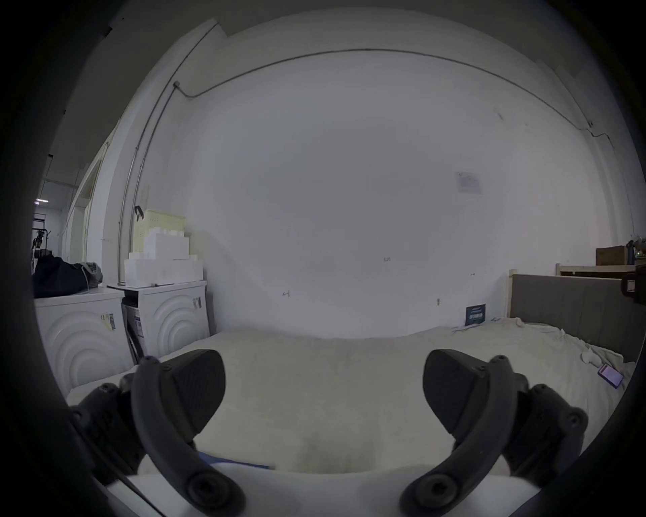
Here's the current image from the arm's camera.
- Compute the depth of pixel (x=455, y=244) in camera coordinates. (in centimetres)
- Pixel (x=455, y=244) sits about 104.3 centimetres away.
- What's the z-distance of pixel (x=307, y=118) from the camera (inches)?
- Looks like 48.5 inches.
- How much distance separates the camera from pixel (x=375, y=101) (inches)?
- Looks like 44.9 inches.
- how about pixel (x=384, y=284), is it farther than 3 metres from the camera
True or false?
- false
